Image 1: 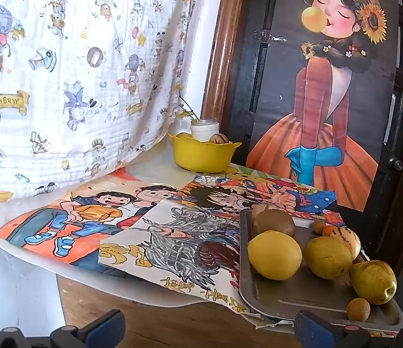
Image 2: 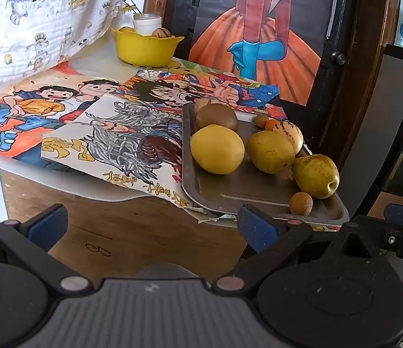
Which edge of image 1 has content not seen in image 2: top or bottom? top
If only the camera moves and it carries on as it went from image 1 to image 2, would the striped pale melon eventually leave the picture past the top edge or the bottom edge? the top edge
